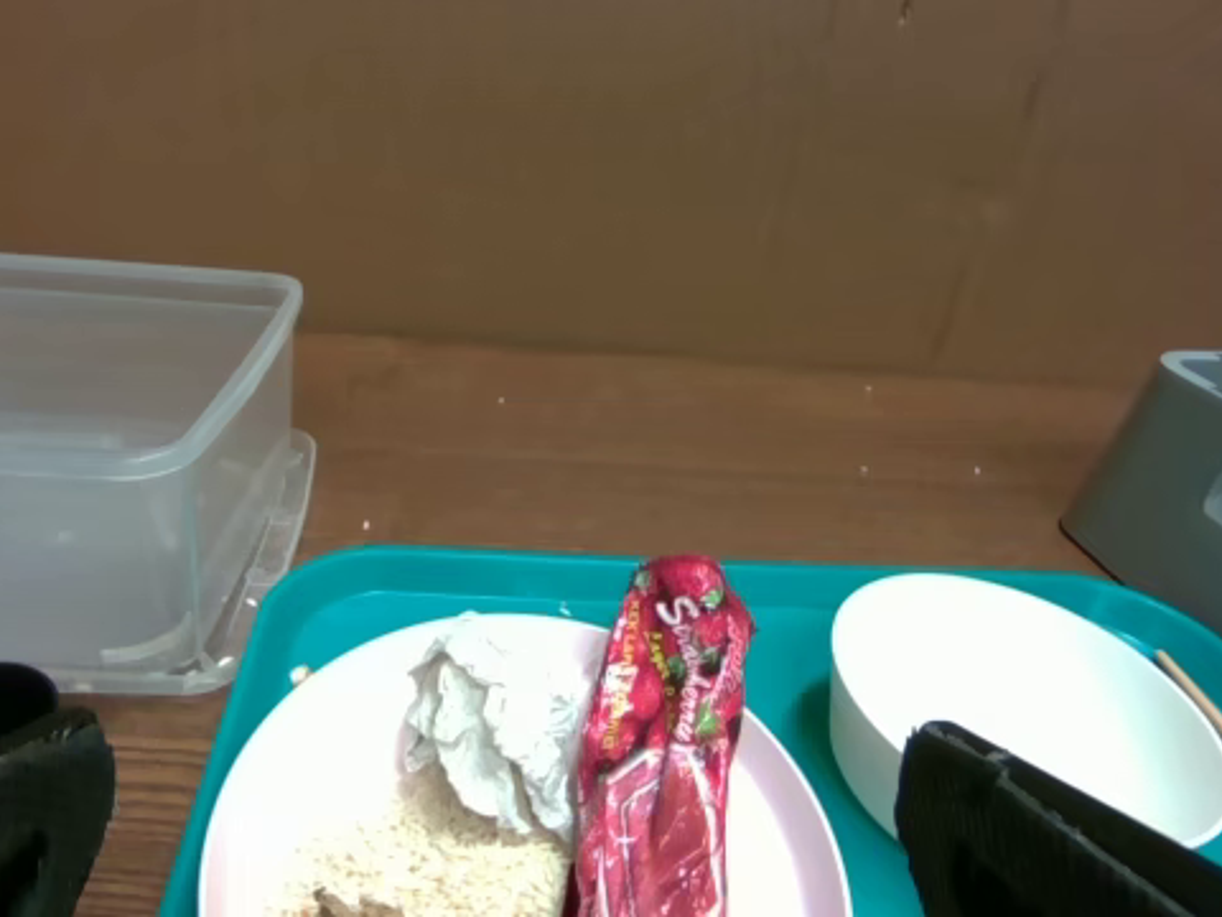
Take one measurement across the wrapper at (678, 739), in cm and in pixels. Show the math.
Real span ≈ 4.5 cm
Opposite edges: (586, 731), (736, 745)
Span in the image = √((736 - 586)² + (745 - 731)²) = 151 px
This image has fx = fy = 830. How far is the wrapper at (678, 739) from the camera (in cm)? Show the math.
Depth = focal length · real span / span in the image = 830 · 4.5 / 151 = 24.7 cm
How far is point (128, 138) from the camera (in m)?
0.55
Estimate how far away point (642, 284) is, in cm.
59.6
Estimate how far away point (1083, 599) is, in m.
0.38
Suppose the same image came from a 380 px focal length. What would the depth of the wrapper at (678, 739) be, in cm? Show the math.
Depth = focal length · real span / span in the image = 380 · 4.5 / 151 = 11.3 cm
